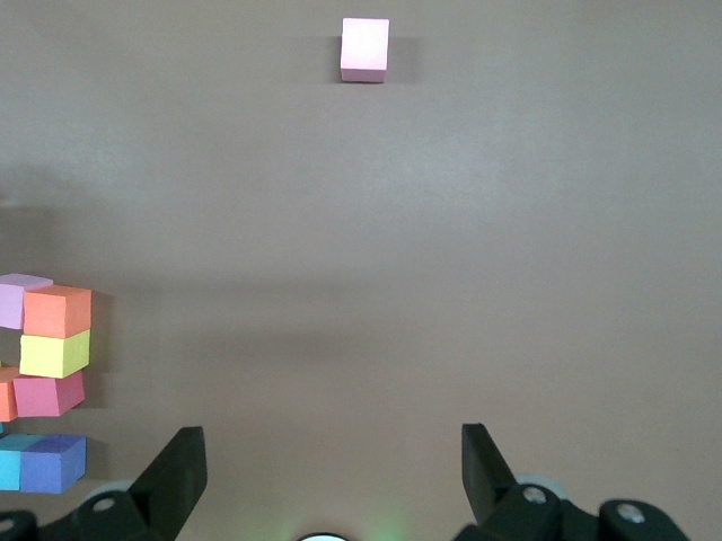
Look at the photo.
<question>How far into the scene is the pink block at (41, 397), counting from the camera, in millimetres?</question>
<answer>625 millimetres.</answer>
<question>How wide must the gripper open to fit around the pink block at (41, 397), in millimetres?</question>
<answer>57 millimetres.</answer>
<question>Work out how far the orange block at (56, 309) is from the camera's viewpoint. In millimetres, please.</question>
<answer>605 millimetres.</answer>
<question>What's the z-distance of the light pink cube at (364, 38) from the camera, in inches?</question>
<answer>21.6 inches.</answer>
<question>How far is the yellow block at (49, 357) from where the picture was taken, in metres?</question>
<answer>0.616 metres.</answer>
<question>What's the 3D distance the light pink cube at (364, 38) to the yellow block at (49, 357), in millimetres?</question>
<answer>618 millimetres.</answer>
